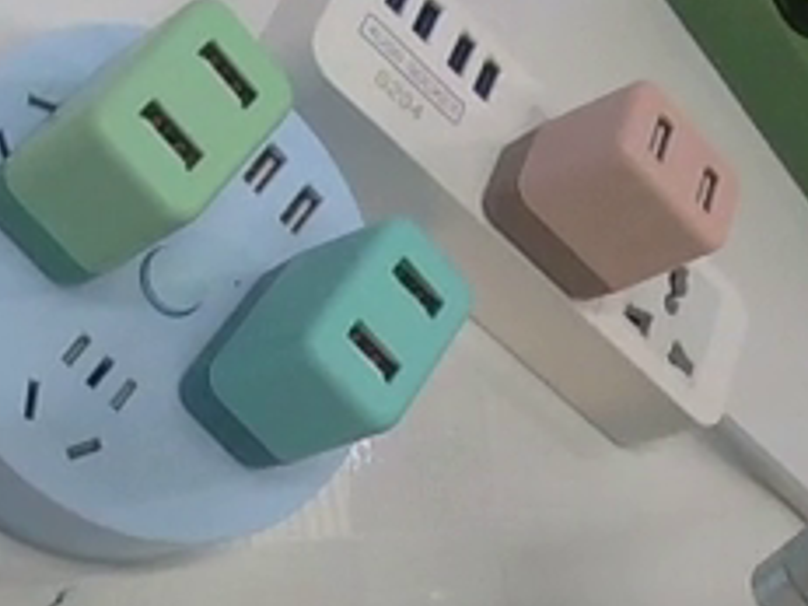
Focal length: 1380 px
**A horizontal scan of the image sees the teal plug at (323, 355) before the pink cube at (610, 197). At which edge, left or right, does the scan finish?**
right

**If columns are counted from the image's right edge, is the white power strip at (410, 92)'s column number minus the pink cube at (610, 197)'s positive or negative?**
positive

